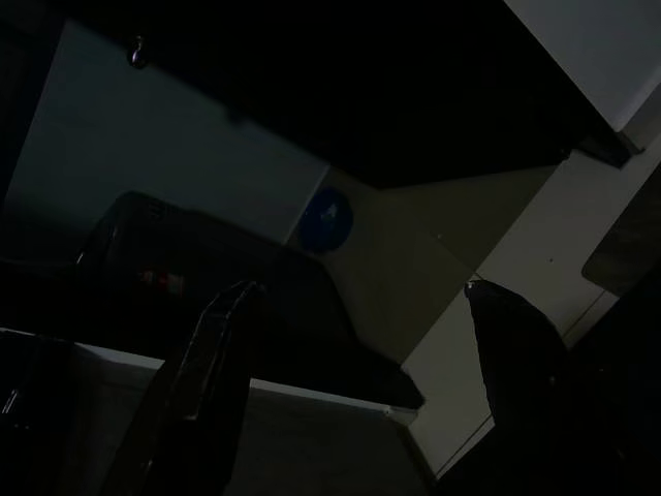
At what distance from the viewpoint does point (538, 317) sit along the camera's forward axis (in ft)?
0.306

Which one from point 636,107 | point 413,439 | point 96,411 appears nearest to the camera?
point 96,411

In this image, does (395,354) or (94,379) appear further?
(395,354)

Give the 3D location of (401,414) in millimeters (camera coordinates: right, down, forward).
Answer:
(160, 387, 967)

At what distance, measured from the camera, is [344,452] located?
2.569ft

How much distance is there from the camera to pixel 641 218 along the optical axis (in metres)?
0.790

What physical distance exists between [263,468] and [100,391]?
276 millimetres

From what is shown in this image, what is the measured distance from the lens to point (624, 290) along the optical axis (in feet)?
2.521

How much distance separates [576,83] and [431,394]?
711mm

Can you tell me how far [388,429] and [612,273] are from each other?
1.791 feet

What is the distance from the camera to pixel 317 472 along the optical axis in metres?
0.710

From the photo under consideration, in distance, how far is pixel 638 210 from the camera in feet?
2.620

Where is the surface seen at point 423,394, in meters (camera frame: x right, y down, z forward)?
(0.221, 0.353, 1.006)

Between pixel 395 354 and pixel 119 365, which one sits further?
pixel 395 354

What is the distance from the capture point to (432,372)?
1017 millimetres

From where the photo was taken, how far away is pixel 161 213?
122.6 centimetres

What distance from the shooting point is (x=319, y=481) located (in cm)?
69.8

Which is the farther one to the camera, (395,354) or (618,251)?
(395,354)

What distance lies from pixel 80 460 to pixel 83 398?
3.85 inches

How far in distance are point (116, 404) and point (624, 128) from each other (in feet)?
3.282

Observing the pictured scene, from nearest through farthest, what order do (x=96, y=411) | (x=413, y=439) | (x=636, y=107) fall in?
(x=96, y=411) → (x=636, y=107) → (x=413, y=439)

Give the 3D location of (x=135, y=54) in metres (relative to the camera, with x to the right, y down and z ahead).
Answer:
(-0.473, -0.465, 1.015)

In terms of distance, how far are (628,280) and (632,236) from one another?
0.288 feet
